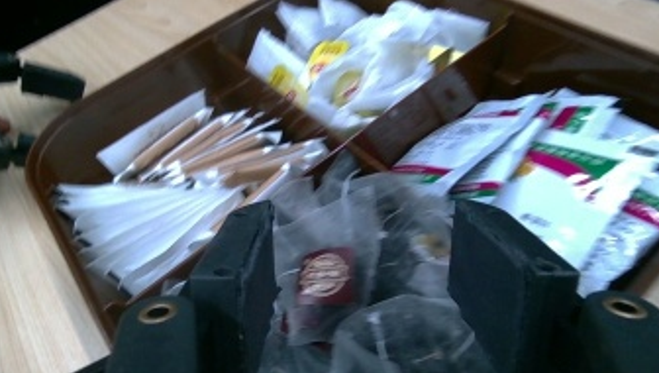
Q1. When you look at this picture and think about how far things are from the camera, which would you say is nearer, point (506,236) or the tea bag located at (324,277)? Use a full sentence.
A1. Between the tea bag located at (324,277) and point (506,236), the nearer to the camera turns out to be point (506,236).

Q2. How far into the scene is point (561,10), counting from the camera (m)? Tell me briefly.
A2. Point (561,10) is at a depth of 0.328 meters.

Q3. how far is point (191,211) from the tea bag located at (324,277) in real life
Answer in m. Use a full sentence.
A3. Point (191,211) lies at a distance from the tea bag located at (324,277) of about 0.073 meters.

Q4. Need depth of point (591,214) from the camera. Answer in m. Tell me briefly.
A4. The photo places point (591,214) at a depth of 0.168 meters.

